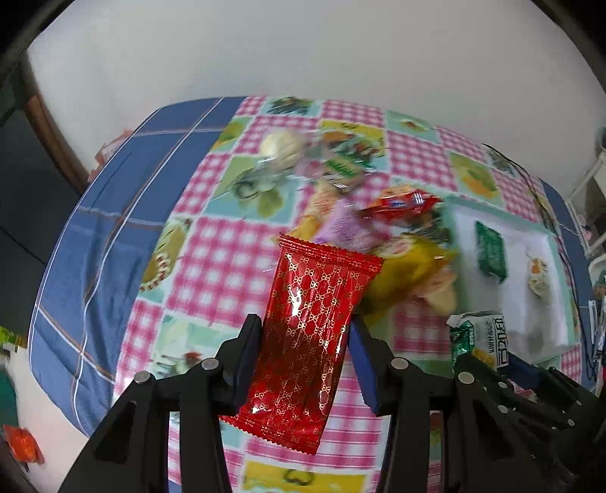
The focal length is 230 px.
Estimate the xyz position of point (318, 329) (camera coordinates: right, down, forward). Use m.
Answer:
(0.008, 0.034, 0.112)

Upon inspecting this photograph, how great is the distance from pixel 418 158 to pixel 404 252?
9.02 inches

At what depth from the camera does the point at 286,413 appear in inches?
4.06

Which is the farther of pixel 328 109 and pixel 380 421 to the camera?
pixel 328 109

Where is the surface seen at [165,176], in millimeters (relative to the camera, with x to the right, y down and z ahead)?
(-221, -137, 314)

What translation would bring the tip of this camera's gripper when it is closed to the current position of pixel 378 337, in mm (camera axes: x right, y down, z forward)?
(75, 41, 82)

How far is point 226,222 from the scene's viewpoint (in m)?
0.271

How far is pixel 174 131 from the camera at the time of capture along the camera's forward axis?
0.379 m

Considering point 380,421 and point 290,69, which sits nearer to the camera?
point 380,421

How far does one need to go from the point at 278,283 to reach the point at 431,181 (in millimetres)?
313

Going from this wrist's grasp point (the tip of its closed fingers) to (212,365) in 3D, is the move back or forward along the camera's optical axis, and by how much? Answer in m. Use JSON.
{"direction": "back", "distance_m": 0.057}

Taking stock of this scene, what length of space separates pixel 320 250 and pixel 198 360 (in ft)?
0.560

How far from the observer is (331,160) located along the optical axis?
0.956 ft

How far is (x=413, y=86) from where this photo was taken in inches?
13.33

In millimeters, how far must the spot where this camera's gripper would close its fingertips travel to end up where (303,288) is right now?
23

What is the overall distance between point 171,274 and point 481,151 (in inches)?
24.38

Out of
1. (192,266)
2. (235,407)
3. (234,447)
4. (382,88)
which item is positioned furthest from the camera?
(382,88)

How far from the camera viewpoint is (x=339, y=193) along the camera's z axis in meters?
0.278

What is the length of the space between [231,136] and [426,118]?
40.9 cm

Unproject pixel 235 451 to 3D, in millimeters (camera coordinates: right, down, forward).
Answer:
(-63, 179, 158)

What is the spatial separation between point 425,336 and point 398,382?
0.177m

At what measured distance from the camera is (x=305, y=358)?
109mm

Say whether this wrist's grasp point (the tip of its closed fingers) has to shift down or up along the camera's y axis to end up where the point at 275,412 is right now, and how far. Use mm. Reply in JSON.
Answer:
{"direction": "down", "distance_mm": 45}

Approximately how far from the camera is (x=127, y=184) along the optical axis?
1.017ft

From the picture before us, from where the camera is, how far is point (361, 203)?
28.6 centimetres

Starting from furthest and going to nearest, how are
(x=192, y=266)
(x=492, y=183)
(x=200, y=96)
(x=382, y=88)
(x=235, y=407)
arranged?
1. (x=200, y=96)
2. (x=382, y=88)
3. (x=492, y=183)
4. (x=192, y=266)
5. (x=235, y=407)

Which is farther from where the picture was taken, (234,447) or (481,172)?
(481,172)
